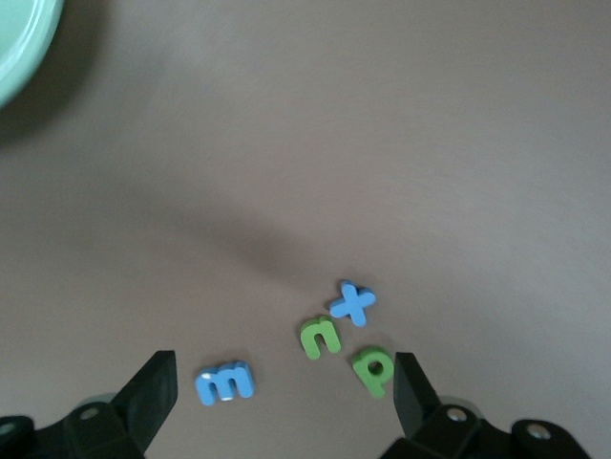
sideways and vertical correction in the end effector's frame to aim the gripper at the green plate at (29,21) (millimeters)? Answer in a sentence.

The sideways and vertical offset from the gripper's axis to the green plate at (29,21) is 125 mm left and 163 mm up.

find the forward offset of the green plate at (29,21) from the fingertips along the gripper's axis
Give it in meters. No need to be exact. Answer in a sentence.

The gripper's remaining advance to be level with the green plate at (29,21) is 0.03 m.

